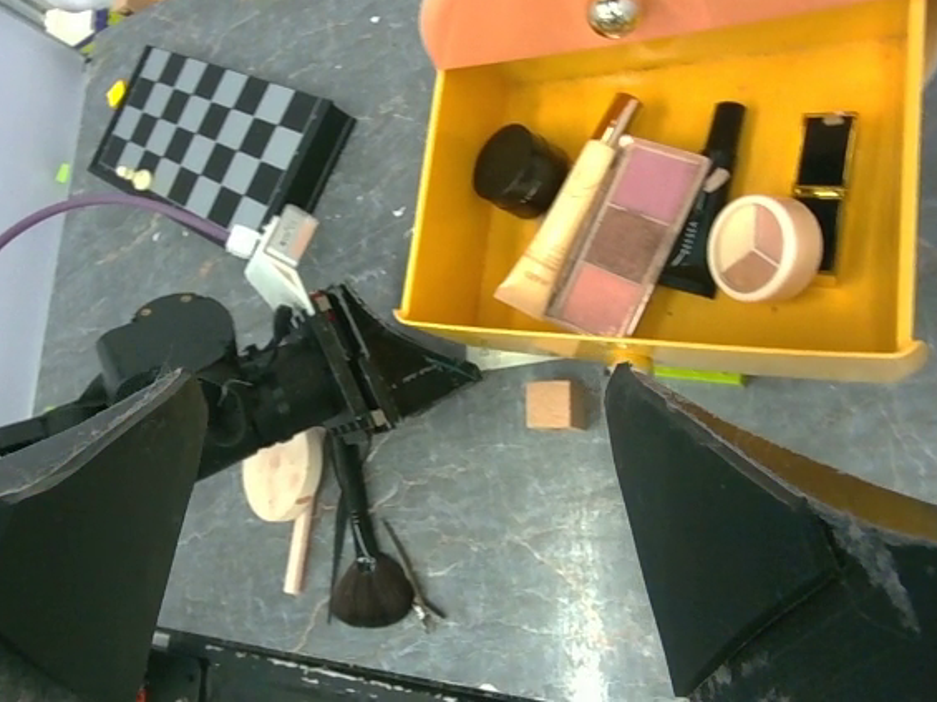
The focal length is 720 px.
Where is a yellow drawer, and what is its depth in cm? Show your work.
Location: (821, 62)
Endpoints: (422, 186), (917, 186)
Apparent span = 917 - 422 = 495 px
Real span ≈ 21.6 cm
Distance = focal length * real span / apparent span = 720 * 21.6 / 495 = 31.4 cm
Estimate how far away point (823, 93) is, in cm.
34.5
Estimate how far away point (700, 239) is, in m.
0.35
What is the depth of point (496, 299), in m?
0.42
